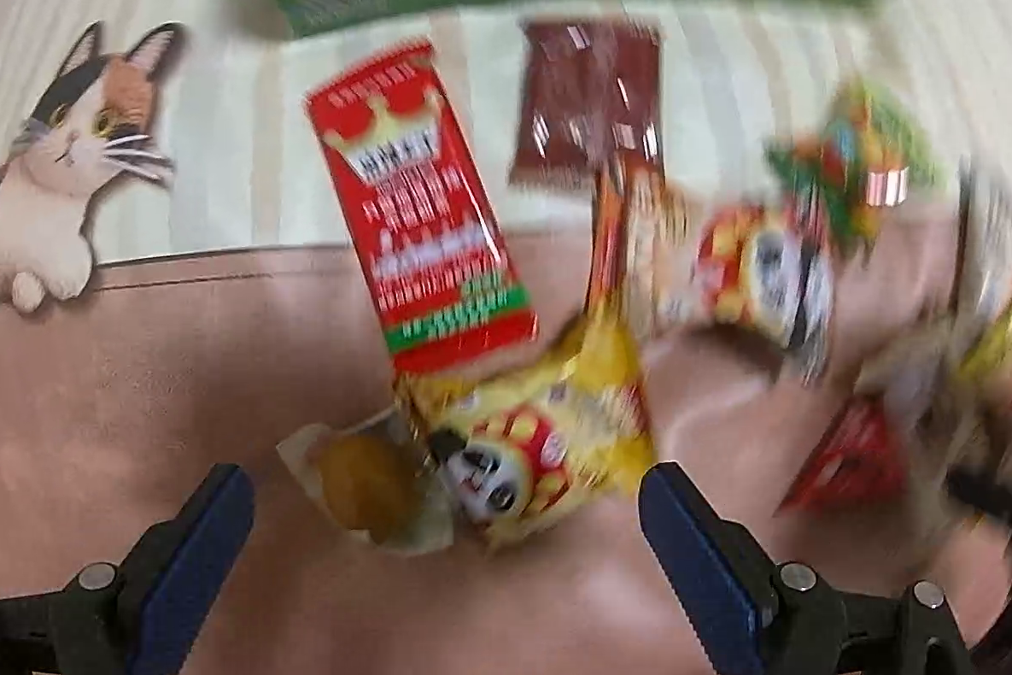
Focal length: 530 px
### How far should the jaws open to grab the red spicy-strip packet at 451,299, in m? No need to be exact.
Approx. 0.05 m

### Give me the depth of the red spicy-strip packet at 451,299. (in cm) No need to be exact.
Approx. 19 cm

